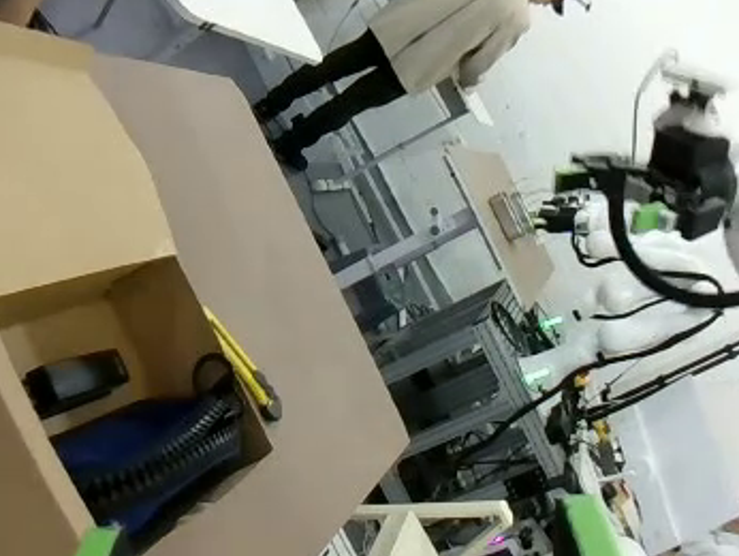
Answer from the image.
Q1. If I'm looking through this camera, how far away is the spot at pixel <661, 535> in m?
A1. 2.40

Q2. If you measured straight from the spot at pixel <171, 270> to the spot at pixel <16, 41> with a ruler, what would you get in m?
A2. 0.22

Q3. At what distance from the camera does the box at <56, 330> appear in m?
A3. 0.57

